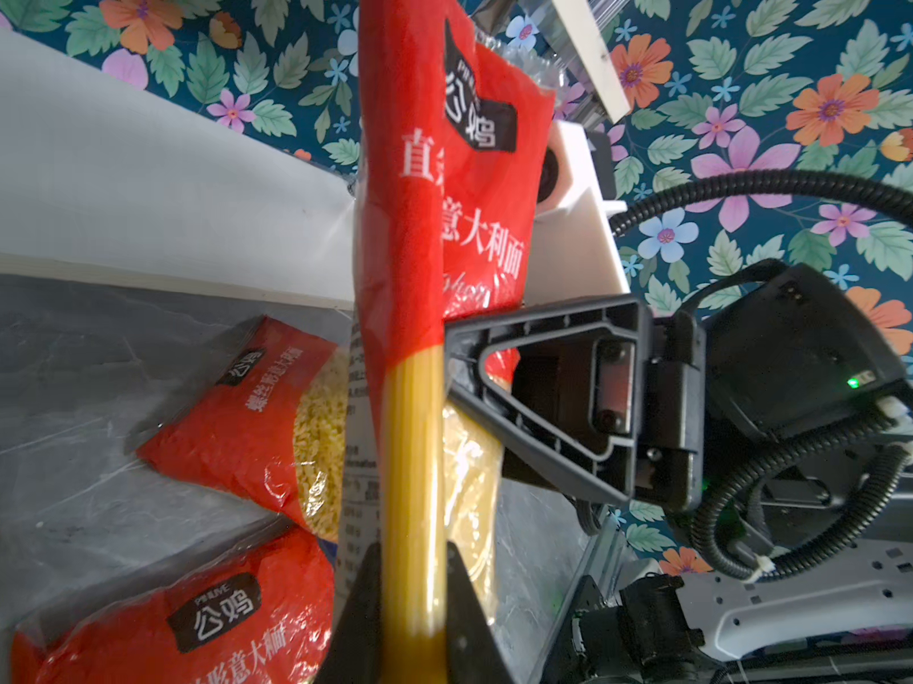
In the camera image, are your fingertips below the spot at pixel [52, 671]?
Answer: No.
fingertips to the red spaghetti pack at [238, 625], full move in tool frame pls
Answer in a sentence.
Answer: The move that takes the tool tip to the red spaghetti pack at [238, 625], in its own frame, is 9.8 centimetres left, 14.1 centimetres down and 6.7 centimetres forward.
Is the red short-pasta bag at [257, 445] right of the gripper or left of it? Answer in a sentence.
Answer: With respect to the fingers, the red short-pasta bag at [257, 445] is located on the left.
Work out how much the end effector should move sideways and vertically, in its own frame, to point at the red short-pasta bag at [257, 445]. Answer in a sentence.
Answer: To line the gripper up with the red short-pasta bag at [257, 445] in its own frame, it should move 10.8 centimetres left and 9.0 centimetres down.
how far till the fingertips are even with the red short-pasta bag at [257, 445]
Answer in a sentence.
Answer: Along the tool axis, the red short-pasta bag at [257, 445] sits beyond the tool tip by 15.0 centimetres.
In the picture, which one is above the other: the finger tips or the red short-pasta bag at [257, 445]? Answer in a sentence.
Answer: The red short-pasta bag at [257, 445] appears above the finger tips in the picture.
